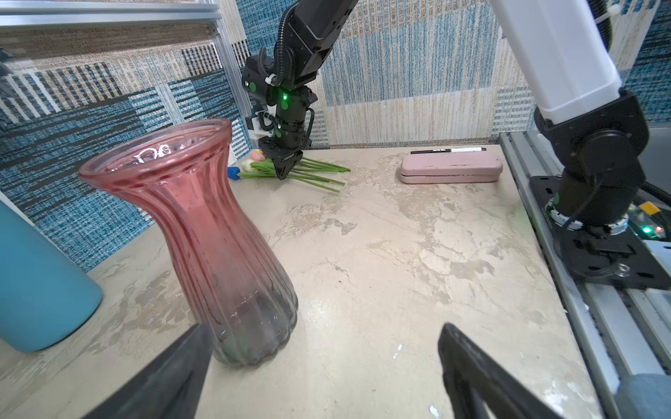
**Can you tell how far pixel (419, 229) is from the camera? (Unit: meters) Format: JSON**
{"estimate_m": 0.358}

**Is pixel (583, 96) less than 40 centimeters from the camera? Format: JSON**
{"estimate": true}

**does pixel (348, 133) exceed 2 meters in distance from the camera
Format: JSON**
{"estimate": false}

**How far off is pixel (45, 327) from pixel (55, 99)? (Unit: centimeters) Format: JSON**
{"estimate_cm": 37.4}

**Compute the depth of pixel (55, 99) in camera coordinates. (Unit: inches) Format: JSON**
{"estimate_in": 16.9}

